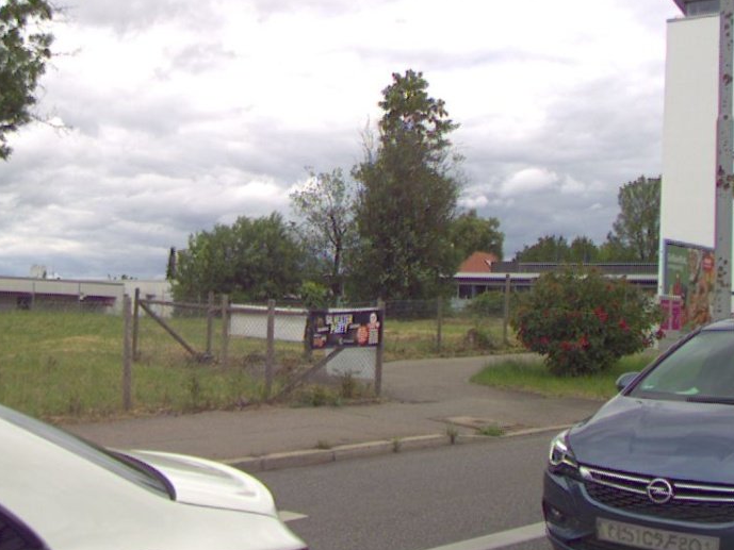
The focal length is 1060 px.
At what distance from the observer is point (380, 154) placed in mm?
61210

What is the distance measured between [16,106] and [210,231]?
26.8 metres

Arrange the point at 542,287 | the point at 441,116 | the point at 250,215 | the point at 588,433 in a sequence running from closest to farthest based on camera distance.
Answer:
1. the point at 588,433
2. the point at 542,287
3. the point at 250,215
4. the point at 441,116

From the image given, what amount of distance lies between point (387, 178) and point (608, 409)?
176ft

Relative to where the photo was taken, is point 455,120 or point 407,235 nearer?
point 407,235

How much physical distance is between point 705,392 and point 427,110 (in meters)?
60.9

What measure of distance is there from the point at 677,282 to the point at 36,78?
20.4m

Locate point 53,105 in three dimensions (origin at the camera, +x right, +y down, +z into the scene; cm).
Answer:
(-1009, -532, 3316)

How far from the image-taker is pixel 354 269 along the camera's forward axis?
59.5 meters

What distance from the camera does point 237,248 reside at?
5589cm

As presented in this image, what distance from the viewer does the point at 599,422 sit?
615 cm

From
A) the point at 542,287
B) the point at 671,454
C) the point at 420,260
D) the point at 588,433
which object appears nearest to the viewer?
the point at 671,454

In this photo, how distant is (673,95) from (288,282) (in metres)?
36.4

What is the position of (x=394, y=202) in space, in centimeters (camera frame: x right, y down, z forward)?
(135, -384, 5968)

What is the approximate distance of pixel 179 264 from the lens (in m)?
54.5

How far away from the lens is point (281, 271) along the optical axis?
56.9 meters

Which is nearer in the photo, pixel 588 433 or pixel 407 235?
pixel 588 433

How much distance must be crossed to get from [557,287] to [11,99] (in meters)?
18.4

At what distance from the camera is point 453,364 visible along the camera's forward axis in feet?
73.2

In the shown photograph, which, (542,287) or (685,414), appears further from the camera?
(542,287)

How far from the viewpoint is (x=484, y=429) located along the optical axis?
1261 centimetres

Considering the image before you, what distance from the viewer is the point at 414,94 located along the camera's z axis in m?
66.1

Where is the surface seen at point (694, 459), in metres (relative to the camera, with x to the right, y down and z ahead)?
(1.57, 0.88, 5.57)
